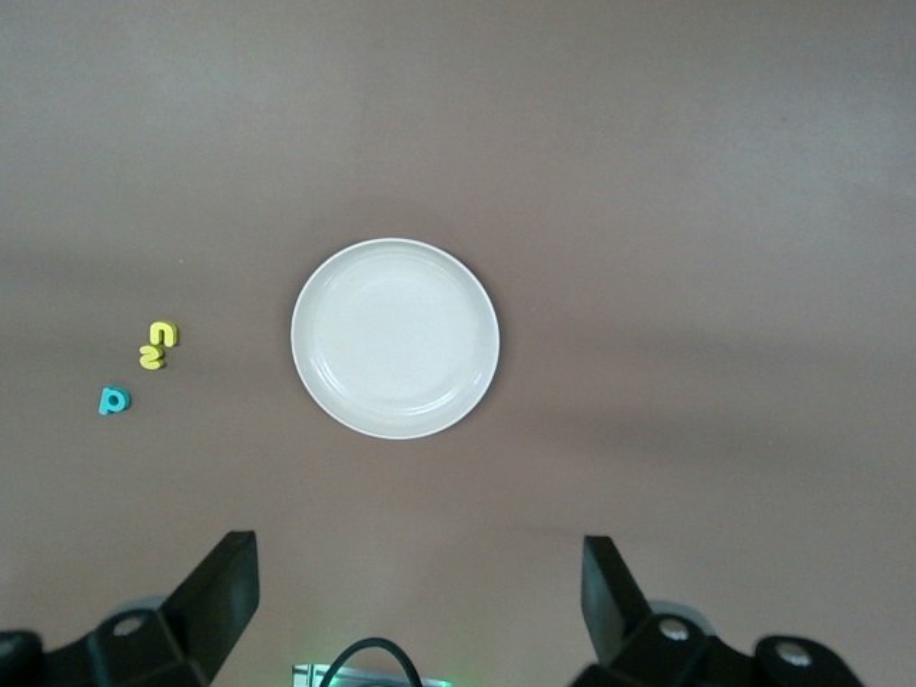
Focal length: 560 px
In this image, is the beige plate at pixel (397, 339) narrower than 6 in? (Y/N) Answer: N
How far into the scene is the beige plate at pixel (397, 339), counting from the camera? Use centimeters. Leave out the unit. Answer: 54.9
